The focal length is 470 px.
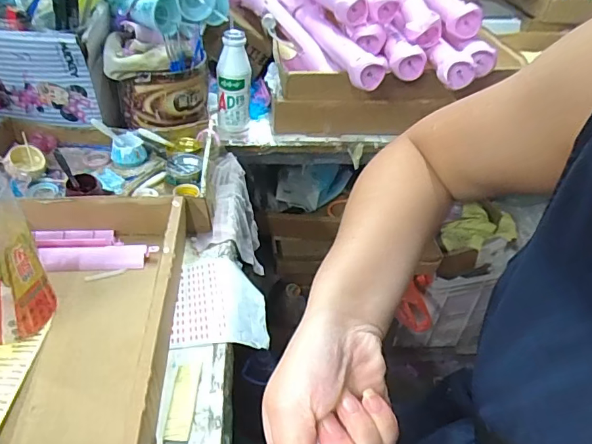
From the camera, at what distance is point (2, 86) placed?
575 millimetres

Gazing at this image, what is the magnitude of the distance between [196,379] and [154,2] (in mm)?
460

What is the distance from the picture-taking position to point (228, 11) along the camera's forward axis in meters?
0.731

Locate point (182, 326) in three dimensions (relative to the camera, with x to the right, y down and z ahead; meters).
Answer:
(-0.107, 0.099, 0.435)

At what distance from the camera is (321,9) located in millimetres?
776

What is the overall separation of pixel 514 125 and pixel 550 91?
0.093ft

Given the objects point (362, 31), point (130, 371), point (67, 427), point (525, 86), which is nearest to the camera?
point (525, 86)

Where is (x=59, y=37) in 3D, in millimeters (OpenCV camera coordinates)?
(-276, -215, 530)

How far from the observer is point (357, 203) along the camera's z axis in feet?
1.207

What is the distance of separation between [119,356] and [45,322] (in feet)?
0.264

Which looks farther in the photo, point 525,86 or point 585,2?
point 585,2

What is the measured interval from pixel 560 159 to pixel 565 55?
60 millimetres

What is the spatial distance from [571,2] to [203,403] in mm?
1313

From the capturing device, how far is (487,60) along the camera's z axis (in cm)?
67.4

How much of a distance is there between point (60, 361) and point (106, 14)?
0.454m

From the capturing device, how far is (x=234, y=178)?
24.80 inches

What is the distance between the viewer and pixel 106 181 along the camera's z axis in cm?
58.2

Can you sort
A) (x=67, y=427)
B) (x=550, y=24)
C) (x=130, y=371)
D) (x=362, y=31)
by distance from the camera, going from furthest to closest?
(x=550, y=24) → (x=362, y=31) → (x=130, y=371) → (x=67, y=427)

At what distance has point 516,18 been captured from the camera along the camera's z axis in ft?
3.804

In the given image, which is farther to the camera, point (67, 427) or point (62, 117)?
point (62, 117)

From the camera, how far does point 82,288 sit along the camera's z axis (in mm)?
454

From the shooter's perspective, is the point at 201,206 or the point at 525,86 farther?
the point at 201,206

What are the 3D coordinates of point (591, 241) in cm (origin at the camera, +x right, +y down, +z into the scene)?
(13.4, 0.9, 21.9)
